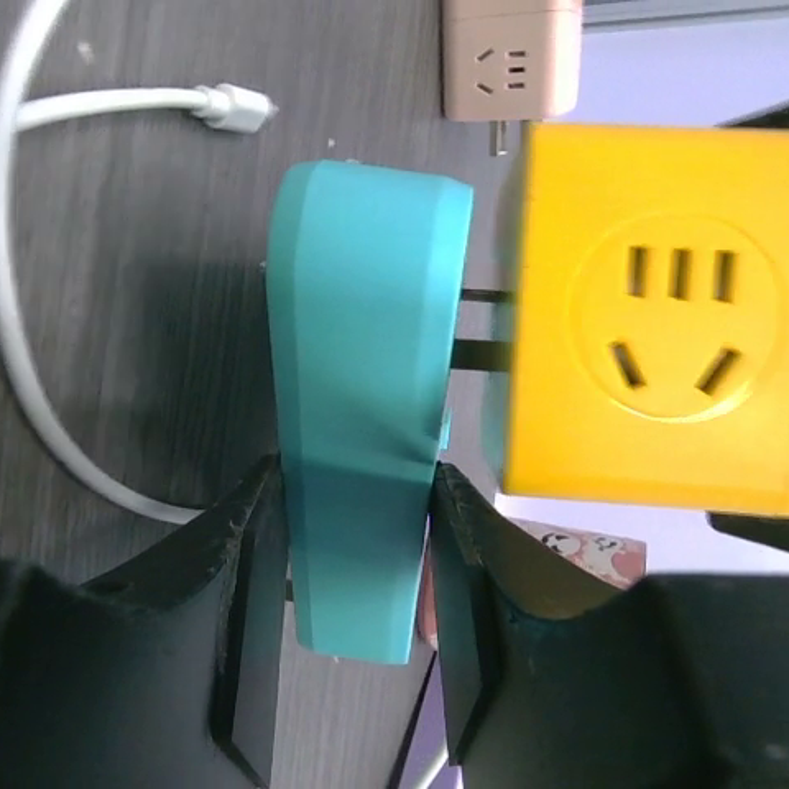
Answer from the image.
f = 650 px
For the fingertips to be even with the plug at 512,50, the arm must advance 213 millimetres.
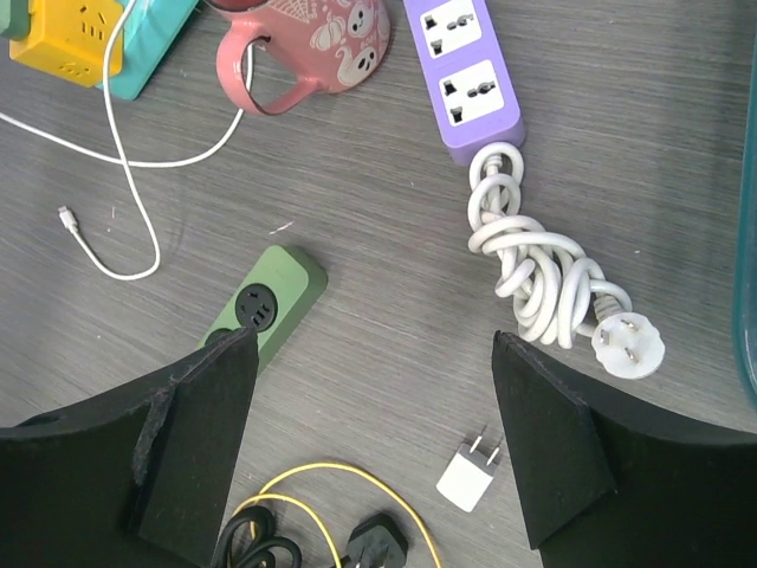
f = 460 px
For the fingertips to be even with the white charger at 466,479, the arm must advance 10 millimetres.
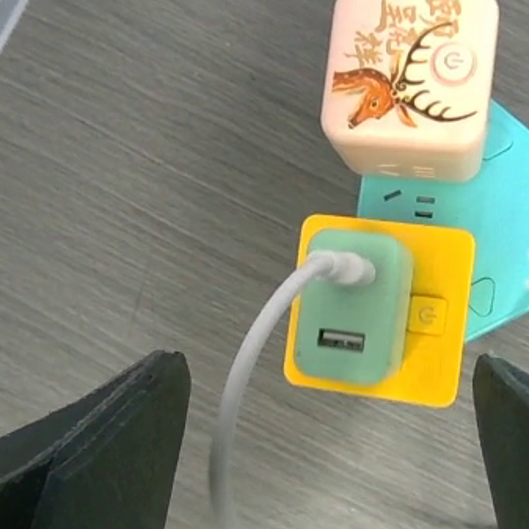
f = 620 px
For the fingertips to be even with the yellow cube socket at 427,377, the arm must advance 26 millimetres.
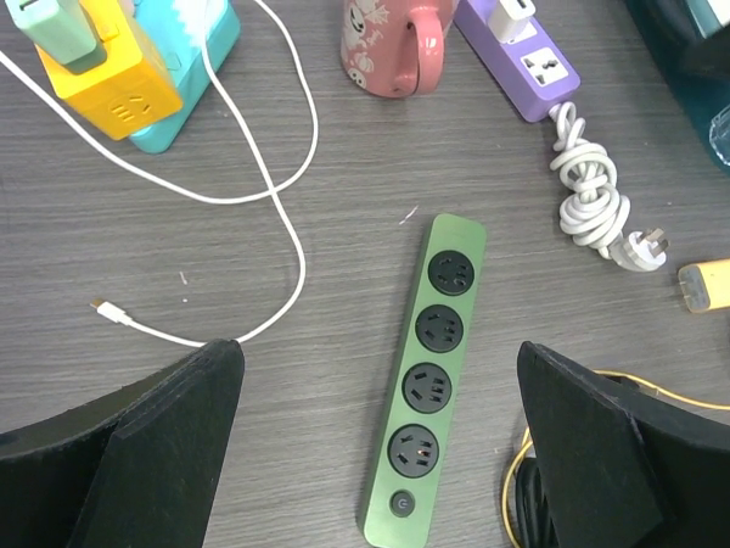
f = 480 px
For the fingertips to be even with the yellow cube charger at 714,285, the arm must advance 181 millimetres.
